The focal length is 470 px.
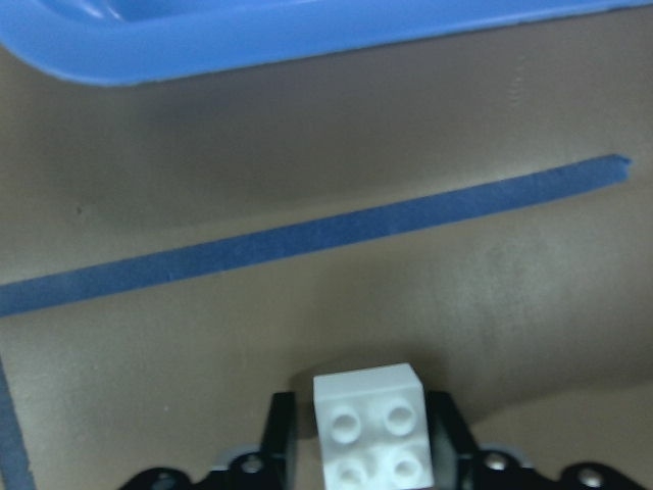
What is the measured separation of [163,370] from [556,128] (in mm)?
154

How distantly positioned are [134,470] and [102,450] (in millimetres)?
13

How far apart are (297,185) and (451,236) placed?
54mm

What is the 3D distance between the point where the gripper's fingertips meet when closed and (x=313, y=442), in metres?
0.02

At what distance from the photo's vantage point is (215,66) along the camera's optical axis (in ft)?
0.39

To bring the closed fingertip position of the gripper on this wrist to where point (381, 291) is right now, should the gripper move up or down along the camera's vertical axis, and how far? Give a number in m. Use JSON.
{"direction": "up", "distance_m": 0.043}

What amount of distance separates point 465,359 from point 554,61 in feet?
0.34

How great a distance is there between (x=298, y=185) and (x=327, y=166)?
0.44 inches

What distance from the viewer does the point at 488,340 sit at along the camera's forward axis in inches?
6.37

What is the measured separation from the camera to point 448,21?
12.2cm

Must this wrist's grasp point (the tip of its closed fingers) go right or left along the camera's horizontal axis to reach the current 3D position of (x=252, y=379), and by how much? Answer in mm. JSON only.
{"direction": "left", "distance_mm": 38}

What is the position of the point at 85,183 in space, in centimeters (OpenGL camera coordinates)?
(-8.0, 2.0, -15.3)

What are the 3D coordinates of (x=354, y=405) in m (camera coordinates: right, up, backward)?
(0.007, -0.048, -0.140)

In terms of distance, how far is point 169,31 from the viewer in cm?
12.0

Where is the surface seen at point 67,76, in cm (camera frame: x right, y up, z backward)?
(-6.7, 4.3, -12.0)

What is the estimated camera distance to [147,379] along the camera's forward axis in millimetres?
158

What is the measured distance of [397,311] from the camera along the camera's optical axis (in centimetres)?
16.0

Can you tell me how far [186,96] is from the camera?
15.2 cm

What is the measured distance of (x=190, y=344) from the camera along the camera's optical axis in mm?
158

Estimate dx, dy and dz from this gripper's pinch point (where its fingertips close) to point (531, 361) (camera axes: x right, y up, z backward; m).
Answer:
(0.057, 0.018, -0.002)

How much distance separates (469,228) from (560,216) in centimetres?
3.1

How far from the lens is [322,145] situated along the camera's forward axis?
6.10 inches
